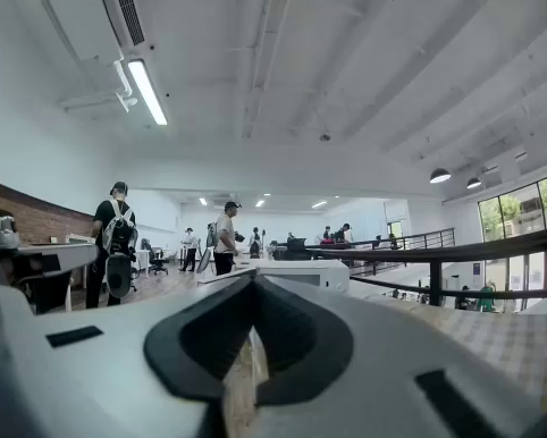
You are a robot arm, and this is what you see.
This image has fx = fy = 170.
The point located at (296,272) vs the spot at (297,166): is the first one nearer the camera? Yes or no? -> yes
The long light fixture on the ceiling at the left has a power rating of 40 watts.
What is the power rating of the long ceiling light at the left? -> The long ceiling light at the left is rated at 40 watts.
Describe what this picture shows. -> A wide-angle view of a bright indoor space with white walls and ceiling, several people standing around, a dark railing on the right, and the pale and black parts of a device close to the camera.
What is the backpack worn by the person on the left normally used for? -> Carrying belongings
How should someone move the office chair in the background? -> Roll it gently by its backrest
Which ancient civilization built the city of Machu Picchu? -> The Inca
